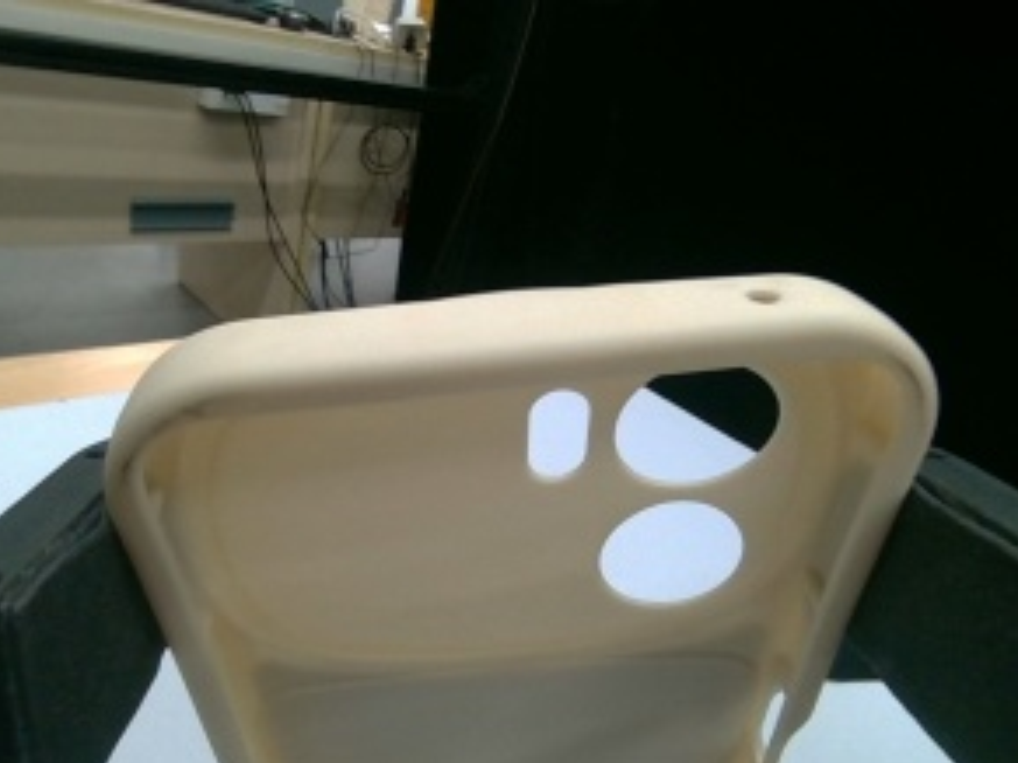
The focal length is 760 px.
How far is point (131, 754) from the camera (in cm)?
24.5
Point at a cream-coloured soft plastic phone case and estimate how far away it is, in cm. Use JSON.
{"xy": [446, 691], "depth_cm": 9.5}
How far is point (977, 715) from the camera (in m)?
0.073
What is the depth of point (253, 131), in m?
1.496
